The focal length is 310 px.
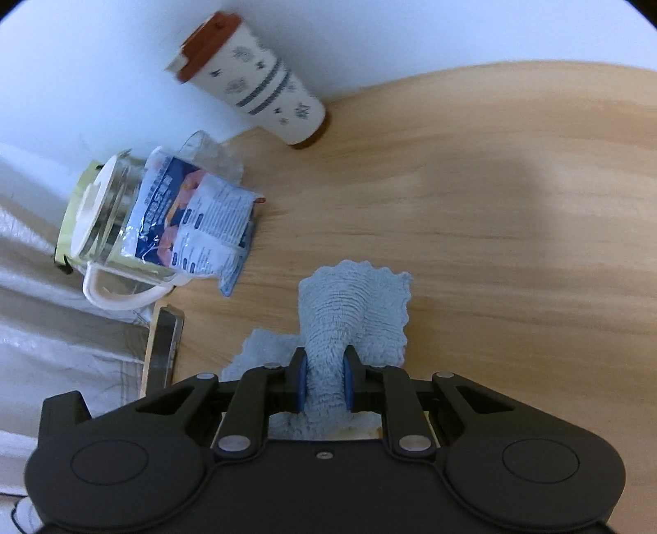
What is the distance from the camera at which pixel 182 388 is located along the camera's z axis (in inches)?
3.05

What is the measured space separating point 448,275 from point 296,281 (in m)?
0.144

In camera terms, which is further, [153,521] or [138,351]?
[138,351]

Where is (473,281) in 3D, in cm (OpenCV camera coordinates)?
(9.8, -0.5, 19.5)

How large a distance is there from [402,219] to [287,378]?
18.1 centimetres

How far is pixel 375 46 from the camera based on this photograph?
0.774ft

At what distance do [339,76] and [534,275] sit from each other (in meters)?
0.290

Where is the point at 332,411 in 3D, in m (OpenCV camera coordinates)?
(0.001, 0.049, 0.115)

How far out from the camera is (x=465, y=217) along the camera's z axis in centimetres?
20.7

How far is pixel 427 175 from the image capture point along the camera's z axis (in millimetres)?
234

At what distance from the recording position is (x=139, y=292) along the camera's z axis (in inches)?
16.76

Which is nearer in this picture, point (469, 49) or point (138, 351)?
point (469, 49)

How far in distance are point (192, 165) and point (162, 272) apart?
0.574 feet

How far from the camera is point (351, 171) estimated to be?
0.284 meters

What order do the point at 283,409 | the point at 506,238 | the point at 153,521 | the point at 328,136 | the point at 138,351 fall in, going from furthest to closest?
the point at 138,351, the point at 328,136, the point at 506,238, the point at 283,409, the point at 153,521

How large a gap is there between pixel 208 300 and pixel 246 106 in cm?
24.2

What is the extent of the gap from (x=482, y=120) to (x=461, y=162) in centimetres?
4.8

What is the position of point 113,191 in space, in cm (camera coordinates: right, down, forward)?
(-25.9, -11.6, 28.7)

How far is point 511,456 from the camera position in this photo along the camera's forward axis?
4.8cm

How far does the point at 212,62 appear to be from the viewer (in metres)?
0.199

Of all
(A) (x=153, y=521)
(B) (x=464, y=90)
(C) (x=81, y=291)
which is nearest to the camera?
(A) (x=153, y=521)

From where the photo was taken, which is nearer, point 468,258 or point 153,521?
point 153,521

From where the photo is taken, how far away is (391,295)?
0.155m
